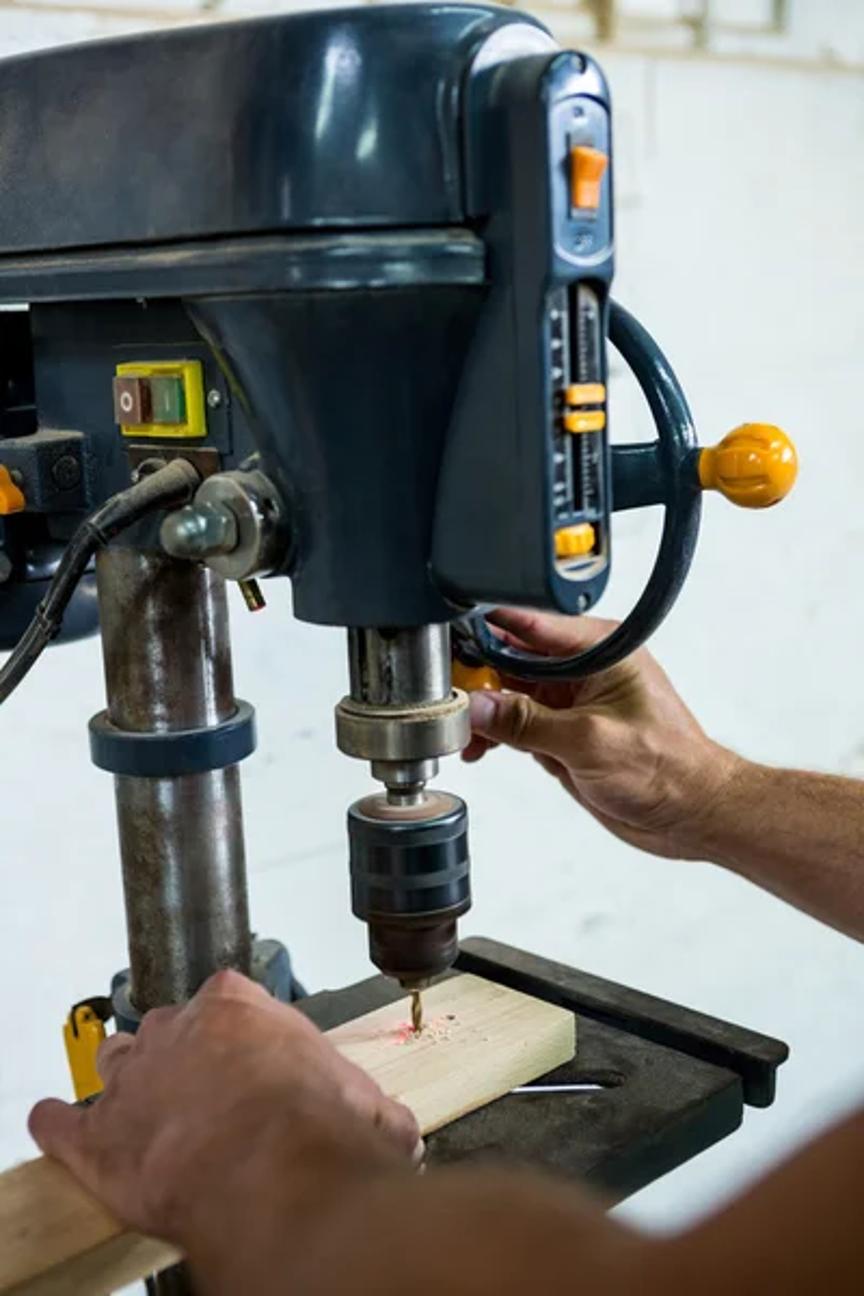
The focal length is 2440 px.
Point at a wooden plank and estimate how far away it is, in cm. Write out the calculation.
Pixel: (459, 1046)
Opposite edges: (346, 1057), (573, 1031)
Size in pixels = √((573 − 346)² + (1057 − 1031)²) = 228 px
True size ≈ 11.2 cm
Distance from the camera = focal length × true size / size in pixels = 2440 × 11.2 / 228 = 119.9 cm
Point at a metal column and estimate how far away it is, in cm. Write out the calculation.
Pixel: (184, 806)
Opposite edges: (154, 551), (189, 996)
Size in pixels = √((189 − 154)² + (996 − 551)²) = 446 px
True size ≈ 20.7 cm
Distance from the camera = focal length × true size / size in pixels = 2440 × 20.7 / 446 = 113.2 cm
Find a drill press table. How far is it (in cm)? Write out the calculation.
Pixel: (614, 1055)
Opposite edges: (303, 1007), (770, 1102)
Size in pixels = √((770 − 303)² + (1102 − 1007)²) = 477 px
True size ≈ 23.0 cm
Distance from the camera = focal length × true size / size in pixels = 2440 × 23.0 / 477 = 117.7 cm
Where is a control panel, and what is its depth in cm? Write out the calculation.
Pixel: (534, 346)
Opposite edges: (525, 601), (547, 57)
Size in pixels = √((547 − 525)² + (601 − 57)²) = 544 px
True size ≈ 21.8 cm
Distance from the camera = focal length × true size / size in pixels = 2440 × 21.8 / 544 = 97.8 cm
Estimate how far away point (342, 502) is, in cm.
99.9
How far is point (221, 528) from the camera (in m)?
1.003
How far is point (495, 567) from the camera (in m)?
0.989
